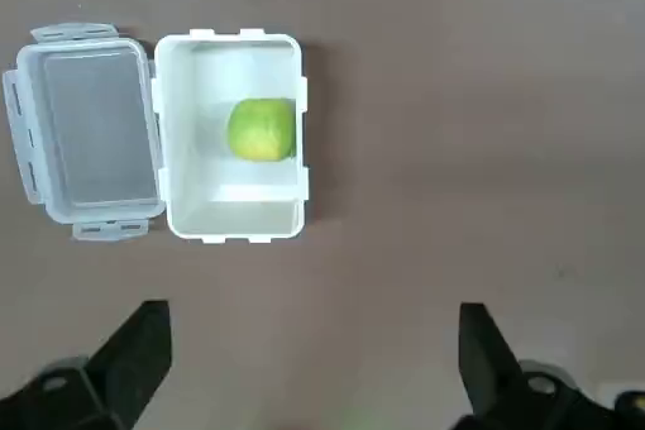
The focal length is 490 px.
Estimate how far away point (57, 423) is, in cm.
8.3
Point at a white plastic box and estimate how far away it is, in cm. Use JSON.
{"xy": [230, 219], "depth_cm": 58.2}
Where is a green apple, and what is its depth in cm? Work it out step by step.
Position in the image: (262, 128)
Edges: (228, 129), (295, 129)
Apparent span = 295 - 228 = 67 px
Actual span ≈ 7.4 cm
Distance = focal length * actual span / apparent span = 490 * 7.4 / 67 = 54.1 cm
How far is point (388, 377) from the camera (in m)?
0.692
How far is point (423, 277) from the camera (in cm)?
66.2
